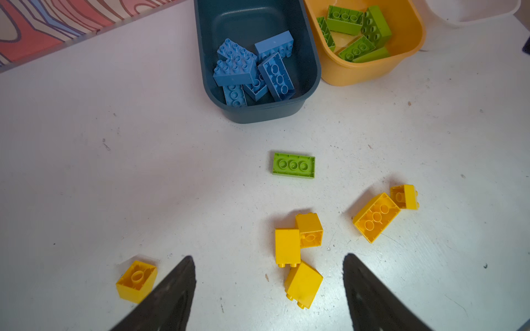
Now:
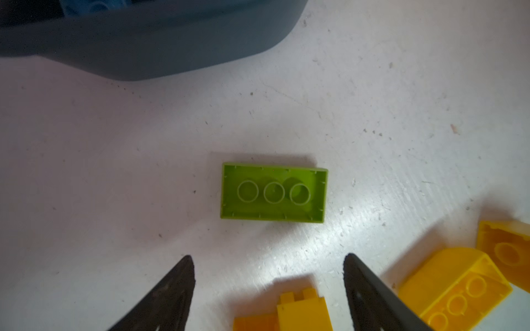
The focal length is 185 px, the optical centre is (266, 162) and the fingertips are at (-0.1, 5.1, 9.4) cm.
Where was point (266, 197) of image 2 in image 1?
[290, 166]
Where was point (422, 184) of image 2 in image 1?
[359, 169]
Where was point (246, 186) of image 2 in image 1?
[282, 162]
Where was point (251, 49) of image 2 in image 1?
[284, 115]
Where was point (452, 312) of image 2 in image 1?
[375, 220]
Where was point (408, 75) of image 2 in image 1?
[347, 125]
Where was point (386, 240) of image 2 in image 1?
[345, 194]
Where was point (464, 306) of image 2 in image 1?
[380, 217]
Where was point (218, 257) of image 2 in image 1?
[268, 196]
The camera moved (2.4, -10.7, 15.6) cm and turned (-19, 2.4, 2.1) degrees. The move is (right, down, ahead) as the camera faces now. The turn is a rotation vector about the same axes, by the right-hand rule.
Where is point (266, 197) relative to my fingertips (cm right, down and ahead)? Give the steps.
In image 1: (290, 166)
Lens distortion: small
With the camera's turn undone = (290, 166) rotated by (19, -2.4, -2.1) degrees = (282, 102)
Parallax in y = 102 - 197 = -95 px
Pixels from centre = 102 - 162 = -60 px
Depth = (focal length × move down - pixels from centre × move ahead) / parallax = (185 × (-10.7) - (-60) × 15.6) / (-95) = (-1979.5 - (-936)) / (-95) = -1043.5 / (-95) = 11.0 cm
Right of the camera ≈ 0.0 cm
Down from the camera ≈ 1.9 cm
Offset = (right, down, depth) - fingertips = (0.0, 1.9, 11.0) - (-0.1, 5.1, 9.4) = (0.1, -3.2, 1.6) cm
If I closed now, would that point be between the fingertips? no
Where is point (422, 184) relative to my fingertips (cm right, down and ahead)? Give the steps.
In image 1: (359, 169)
Lens distortion: small
With the camera's turn undone = (359, 169) rotated by (19, -2.4, -2.1) degrees = (353, 103)
Parallax in y = 103 - 184 = -81 px
Pixels from centre = 103 - 162 = -59 px
Depth = (focal length × move down - pixels from centre × move ahead) / parallax = (185 × (-10.7) - (-59) × 15.6) / (-81) = (-1979.5 - (-920.4)) / (-81) = -1059.1 / (-81) = 13.1 cm
Right of the camera ≈ 11.0 cm
Down from the camera ≈ 1.4 cm
Offset = (right, down, depth) - fingertips = (11.0, 1.4, 13.1) - (-0.1, 5.1, 9.4) = (11.1, -3.7, 3.7) cm
If I closed now, would that point be between the fingertips? no
